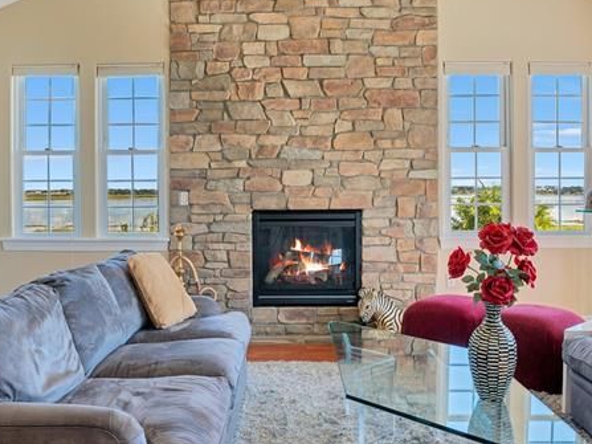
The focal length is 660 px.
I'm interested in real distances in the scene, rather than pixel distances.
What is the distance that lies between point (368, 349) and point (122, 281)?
4.41ft

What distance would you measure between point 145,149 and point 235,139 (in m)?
0.80

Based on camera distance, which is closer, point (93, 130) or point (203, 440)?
point (203, 440)

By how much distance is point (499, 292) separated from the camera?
8.59ft

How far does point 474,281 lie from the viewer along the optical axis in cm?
271

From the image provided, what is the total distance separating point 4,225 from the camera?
18.1ft

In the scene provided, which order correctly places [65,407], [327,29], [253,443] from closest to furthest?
1. [65,407]
2. [253,443]
3. [327,29]

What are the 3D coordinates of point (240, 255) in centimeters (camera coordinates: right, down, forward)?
(-46, 27, 548)

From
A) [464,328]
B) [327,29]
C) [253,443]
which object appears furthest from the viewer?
[327,29]

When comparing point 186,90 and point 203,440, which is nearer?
point 203,440

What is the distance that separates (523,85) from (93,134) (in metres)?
3.63

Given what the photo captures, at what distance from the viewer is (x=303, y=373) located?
4373 mm

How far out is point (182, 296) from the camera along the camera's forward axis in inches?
151

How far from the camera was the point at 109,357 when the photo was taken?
3.04 meters

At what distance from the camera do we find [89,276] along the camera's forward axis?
10.4 feet

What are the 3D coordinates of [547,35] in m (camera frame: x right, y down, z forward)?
(2.08, -1.55, 5.41)

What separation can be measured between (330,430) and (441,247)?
2610 millimetres

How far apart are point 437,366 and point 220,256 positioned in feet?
8.96

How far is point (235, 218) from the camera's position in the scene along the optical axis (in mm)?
5468

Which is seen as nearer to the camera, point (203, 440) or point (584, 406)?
point (203, 440)

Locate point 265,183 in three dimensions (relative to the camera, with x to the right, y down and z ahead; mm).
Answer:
(-252, -321, 5454)

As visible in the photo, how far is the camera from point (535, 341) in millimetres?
3836

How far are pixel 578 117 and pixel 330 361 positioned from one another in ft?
9.62
